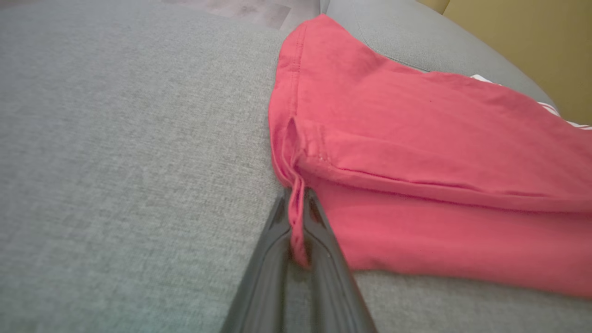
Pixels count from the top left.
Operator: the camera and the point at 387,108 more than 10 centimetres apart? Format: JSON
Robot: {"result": true}
